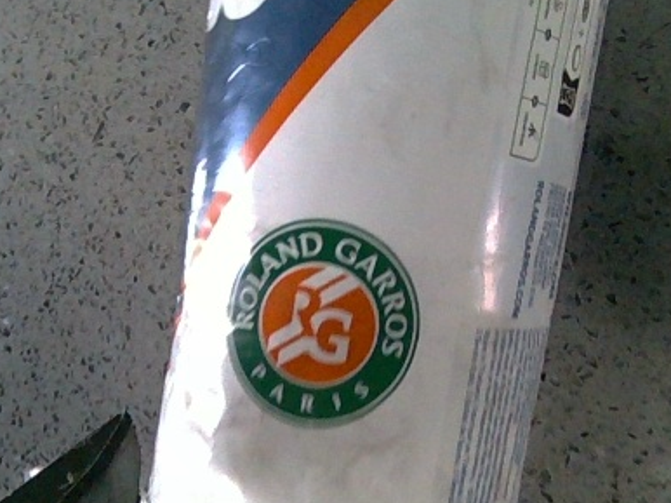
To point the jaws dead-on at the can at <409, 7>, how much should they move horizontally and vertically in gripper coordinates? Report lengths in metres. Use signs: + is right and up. [-0.001, 0.055]
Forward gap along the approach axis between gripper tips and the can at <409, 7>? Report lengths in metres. 0.021
